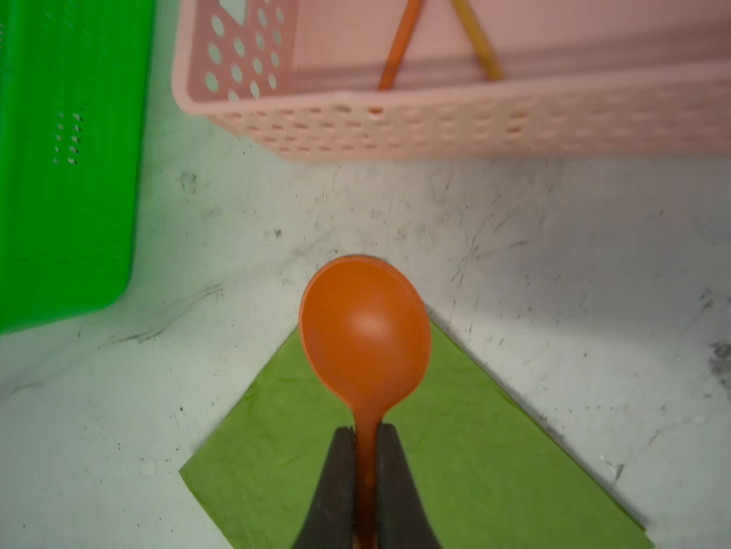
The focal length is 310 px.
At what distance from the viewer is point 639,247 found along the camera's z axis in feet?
0.527

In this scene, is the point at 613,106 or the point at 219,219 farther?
the point at 219,219

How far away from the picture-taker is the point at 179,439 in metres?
0.241

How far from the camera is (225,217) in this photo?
23.9cm

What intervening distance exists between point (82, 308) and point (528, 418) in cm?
31.1

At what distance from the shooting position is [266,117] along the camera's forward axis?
149mm

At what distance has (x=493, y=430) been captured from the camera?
0.172 metres

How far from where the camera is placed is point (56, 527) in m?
0.275

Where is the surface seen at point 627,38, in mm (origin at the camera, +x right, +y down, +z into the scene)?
(141, -119, 163)

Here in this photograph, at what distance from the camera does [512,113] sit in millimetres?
123

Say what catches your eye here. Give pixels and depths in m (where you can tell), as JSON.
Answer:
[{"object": "paper napkin", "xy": [489, 456], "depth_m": 0.172}, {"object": "spoon", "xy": [364, 328]}]

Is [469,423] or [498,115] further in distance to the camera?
[469,423]

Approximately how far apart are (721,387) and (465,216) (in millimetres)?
142

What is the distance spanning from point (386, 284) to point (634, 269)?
0.153 metres

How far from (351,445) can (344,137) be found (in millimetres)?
137

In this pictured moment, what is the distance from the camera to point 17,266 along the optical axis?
0.175 meters

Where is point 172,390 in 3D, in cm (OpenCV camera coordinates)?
(-15.4, 8.6, 24.5)

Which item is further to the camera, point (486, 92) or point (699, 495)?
point (699, 495)
